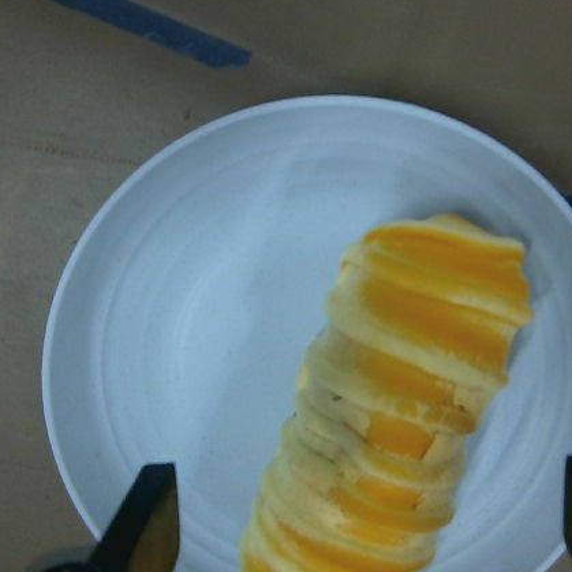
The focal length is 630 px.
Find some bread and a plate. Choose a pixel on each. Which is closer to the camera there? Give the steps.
Bread: pixel (427, 302), depth ≈ 19.0 cm
Plate: pixel (197, 281), depth ≈ 23.1 cm
Comparison: 19.0 < 23.1
Answer: bread
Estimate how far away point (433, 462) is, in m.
0.192
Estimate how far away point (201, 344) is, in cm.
23.5
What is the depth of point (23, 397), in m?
0.246
